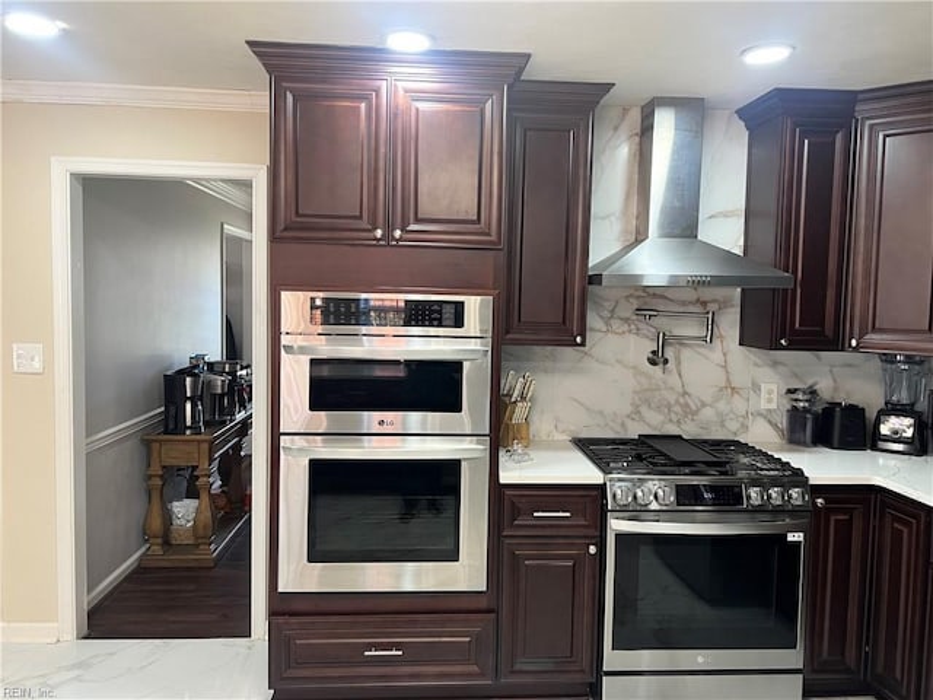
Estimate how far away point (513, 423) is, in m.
2.984
